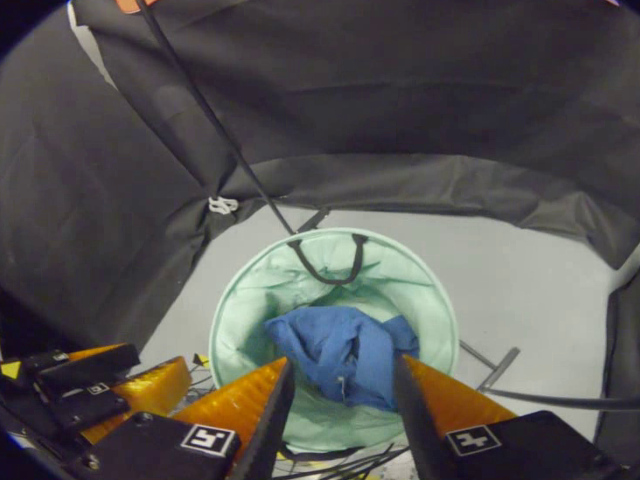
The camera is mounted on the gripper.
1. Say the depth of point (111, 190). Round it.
82cm
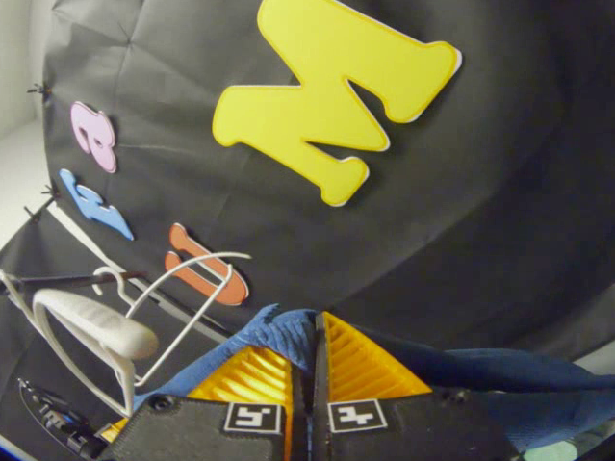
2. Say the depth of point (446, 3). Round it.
25cm
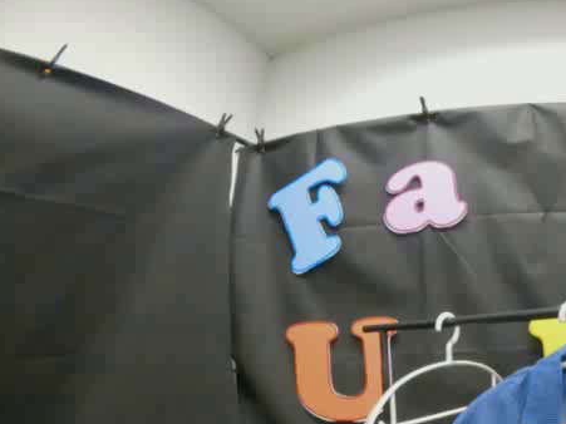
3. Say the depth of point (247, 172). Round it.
129cm
